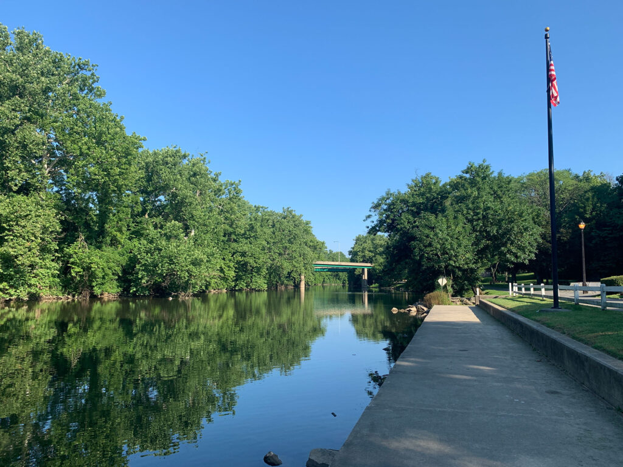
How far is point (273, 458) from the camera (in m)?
7.457
